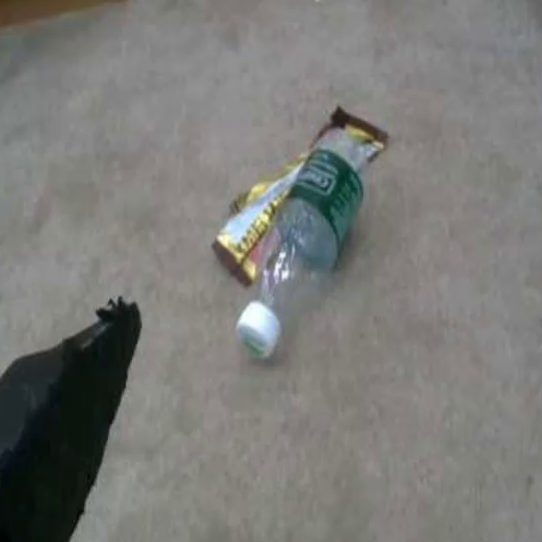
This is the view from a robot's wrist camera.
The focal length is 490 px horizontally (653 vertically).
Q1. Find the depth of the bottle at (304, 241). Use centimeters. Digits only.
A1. 39.9

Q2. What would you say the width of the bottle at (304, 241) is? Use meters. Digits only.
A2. 0.056

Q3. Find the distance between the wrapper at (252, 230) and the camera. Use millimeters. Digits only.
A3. 461

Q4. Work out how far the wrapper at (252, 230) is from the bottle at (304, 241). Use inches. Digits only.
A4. 3.2

